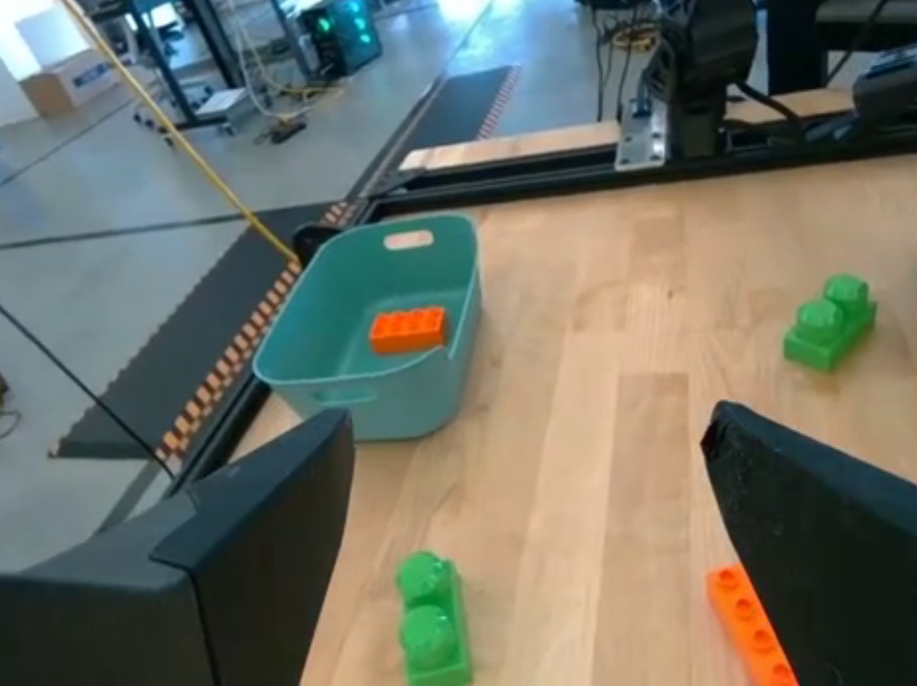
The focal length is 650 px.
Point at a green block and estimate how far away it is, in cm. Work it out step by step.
Pixel: (440, 597)
Opposite edges: (400, 624), (465, 615)
Apparent size = sqrt((465 - 400)**2 + (624 - 615)**2) = 66 px
True size ~ 3.5 cm
Depth = focal length * true size / apparent size = 650 * 3.5 / 66 = 34.5 cm
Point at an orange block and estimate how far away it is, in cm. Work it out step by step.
Pixel: (406, 331)
Opposite edges: (371, 335), (446, 326)
Apparent size = sqrt((446 - 371)**2 + (335 - 326)**2) = 76 px
True size ~ 6.7 cm
Depth = focal length * true size / apparent size = 650 * 6.7 / 76 = 57.3 cm
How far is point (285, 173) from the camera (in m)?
3.533
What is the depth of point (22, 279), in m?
3.342
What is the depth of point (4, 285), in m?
3.331
